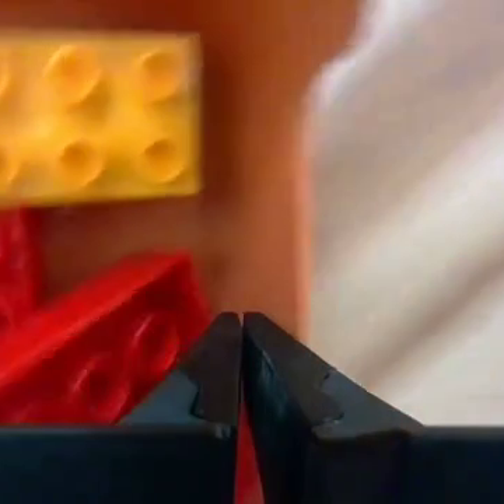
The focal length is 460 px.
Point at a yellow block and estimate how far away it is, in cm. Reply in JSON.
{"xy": [13, 118], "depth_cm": 9.5}
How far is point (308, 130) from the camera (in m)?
0.121
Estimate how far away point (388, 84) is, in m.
0.121
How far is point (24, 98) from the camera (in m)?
0.094
